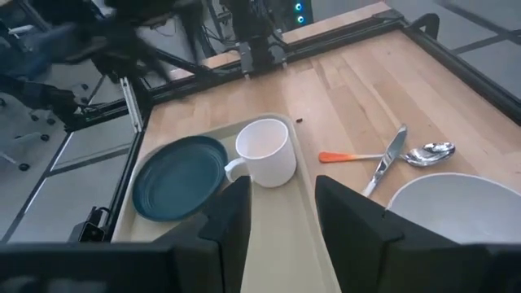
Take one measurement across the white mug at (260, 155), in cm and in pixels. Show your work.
Physical size ≈ 10.9 cm
Endpoints: (260, 120), (260, 185)
Size in the image = 185 - 120 = 65 px
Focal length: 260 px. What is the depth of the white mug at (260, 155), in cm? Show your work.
Distance = focal length * physical size / size in the image = 260 * 10.9 / 65 = 43.6 cm
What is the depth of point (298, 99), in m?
0.609
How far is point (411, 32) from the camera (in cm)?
64.3
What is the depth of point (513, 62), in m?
1.708
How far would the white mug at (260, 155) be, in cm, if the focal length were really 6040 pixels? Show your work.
Distance = focal length * physical size / size in the image = 6040 * 10.9 / 65 = 1012.9 cm
